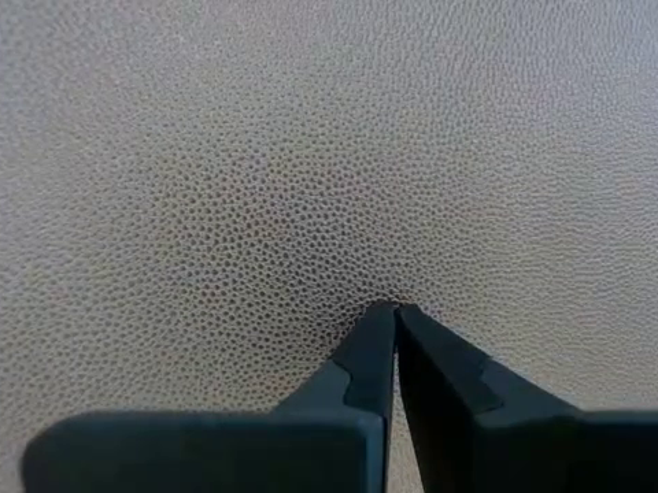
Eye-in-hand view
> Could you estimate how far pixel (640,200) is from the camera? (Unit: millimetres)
The depth of pixel (640,200) is 123mm.
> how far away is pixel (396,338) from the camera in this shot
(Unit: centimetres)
The z-distance from the camera to pixel (396,338) is 9.0cm.
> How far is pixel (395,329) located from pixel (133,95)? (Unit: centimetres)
Pixel (133,95) lies at a distance from pixel (395,329) of about 7.6cm.
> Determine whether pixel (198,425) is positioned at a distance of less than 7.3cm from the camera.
yes
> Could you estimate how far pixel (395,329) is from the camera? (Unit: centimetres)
Pixel (395,329) has a depth from the camera of 9.2cm.
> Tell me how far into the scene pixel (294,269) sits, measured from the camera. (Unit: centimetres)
The camera sees pixel (294,269) at a depth of 10.8cm.
